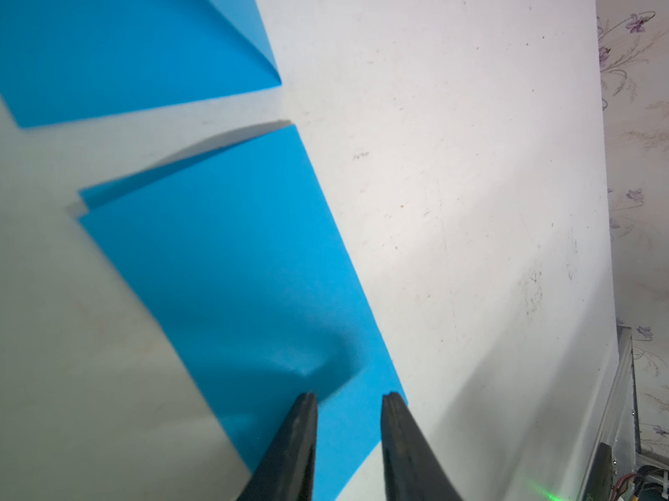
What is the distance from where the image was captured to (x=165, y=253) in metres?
0.071

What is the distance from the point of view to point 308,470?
7.8 cm

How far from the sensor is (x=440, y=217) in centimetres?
14.2

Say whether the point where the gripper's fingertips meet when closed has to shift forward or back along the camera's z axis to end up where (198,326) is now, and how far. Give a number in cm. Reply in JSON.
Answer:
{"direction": "back", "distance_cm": 1.9}

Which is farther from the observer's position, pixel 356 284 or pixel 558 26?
pixel 558 26

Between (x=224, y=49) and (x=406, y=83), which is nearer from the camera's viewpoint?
(x=224, y=49)

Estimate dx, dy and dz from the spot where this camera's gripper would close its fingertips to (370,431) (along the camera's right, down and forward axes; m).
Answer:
(0.010, 0.021, 0.020)

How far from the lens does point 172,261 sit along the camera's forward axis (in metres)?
0.072

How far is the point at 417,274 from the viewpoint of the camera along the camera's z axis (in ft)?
0.438

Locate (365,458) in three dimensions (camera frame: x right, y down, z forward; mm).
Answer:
(13, 79, 115)

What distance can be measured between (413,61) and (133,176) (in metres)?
0.119

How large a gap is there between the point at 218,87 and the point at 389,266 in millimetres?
86

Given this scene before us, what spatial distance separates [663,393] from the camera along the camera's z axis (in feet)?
1.663

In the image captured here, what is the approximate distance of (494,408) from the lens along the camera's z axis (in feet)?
0.620

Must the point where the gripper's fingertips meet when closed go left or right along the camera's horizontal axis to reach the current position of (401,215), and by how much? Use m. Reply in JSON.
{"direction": "right", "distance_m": 0.025}

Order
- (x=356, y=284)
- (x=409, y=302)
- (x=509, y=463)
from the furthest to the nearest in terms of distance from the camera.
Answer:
(x=509, y=463), (x=409, y=302), (x=356, y=284)

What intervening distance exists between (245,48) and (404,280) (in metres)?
0.100

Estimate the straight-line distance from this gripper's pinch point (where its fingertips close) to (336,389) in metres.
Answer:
0.010

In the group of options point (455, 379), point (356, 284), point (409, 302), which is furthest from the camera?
point (455, 379)

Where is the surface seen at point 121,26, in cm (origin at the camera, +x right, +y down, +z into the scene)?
(-4.6, -4.6, 6.3)

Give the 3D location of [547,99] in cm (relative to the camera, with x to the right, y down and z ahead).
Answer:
(17.8, -11.8, 22.3)

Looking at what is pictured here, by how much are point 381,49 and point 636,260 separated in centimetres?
61.2

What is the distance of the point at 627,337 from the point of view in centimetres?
49.0

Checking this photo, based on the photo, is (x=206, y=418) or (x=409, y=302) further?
(x=409, y=302)

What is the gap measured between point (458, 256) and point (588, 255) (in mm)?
290

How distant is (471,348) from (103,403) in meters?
0.170

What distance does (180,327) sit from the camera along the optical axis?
0.074 m
